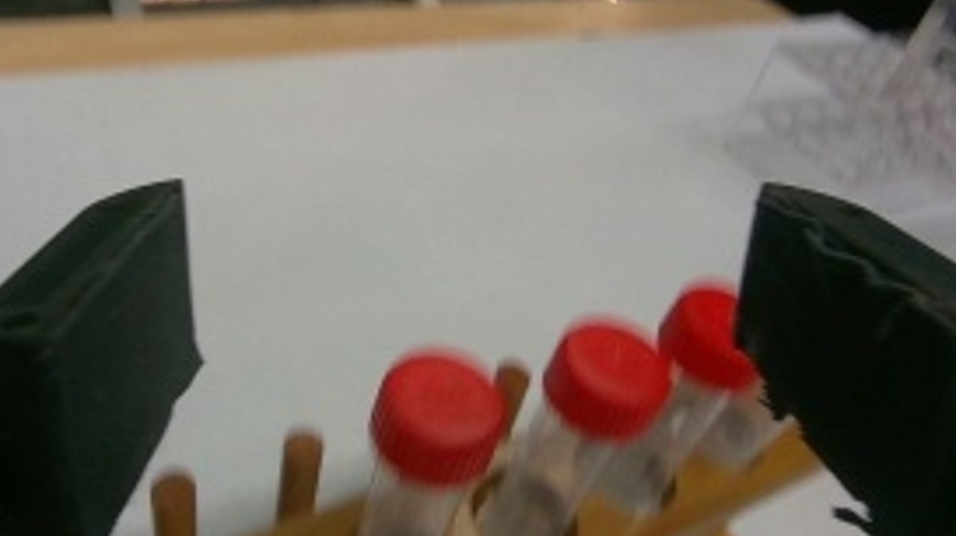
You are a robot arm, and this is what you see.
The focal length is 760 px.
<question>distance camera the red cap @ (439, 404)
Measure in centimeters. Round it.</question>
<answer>About 12 centimeters</answer>
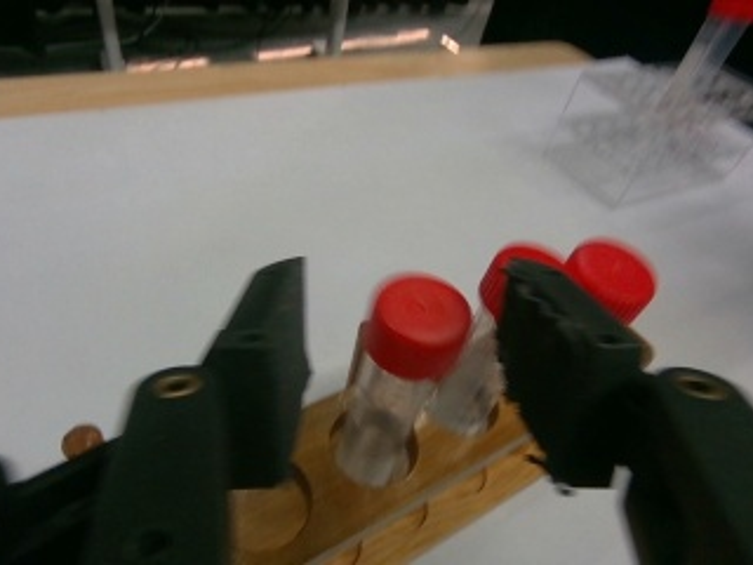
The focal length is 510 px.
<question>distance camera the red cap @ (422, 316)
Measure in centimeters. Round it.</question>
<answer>About 9 centimeters</answer>
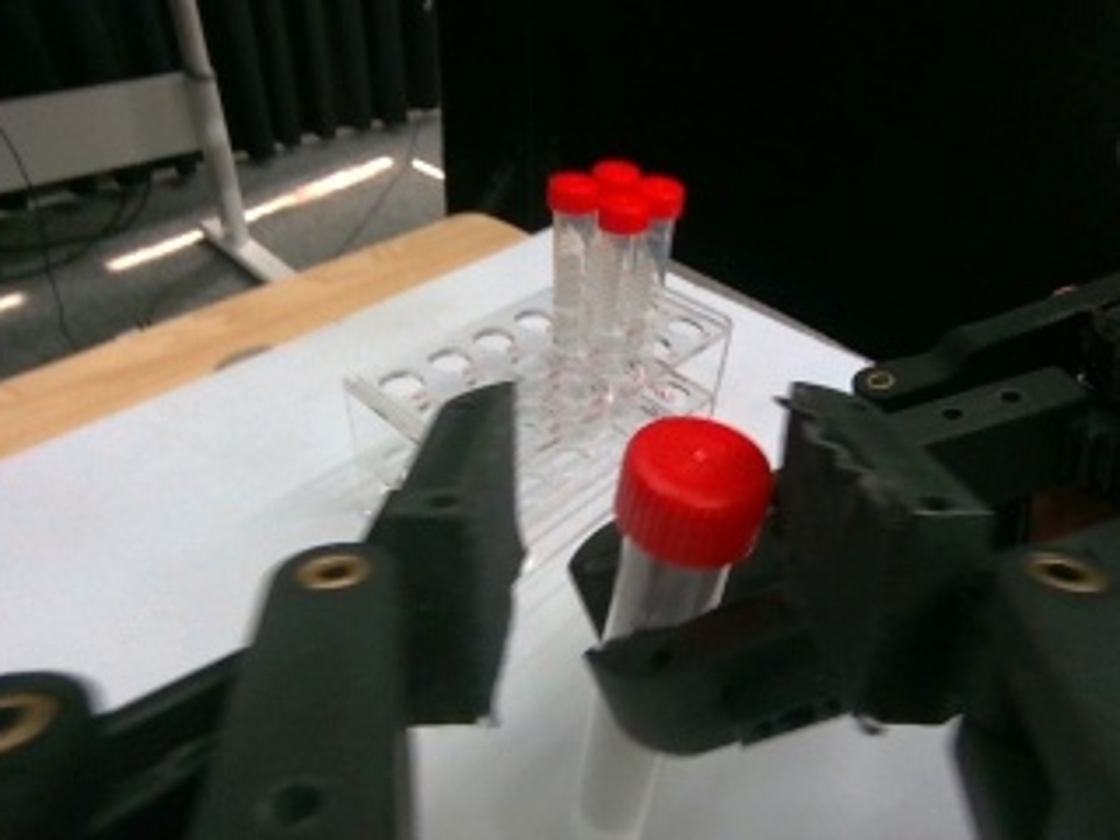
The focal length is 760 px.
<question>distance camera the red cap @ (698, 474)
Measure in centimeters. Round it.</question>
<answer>About 11 centimeters</answer>
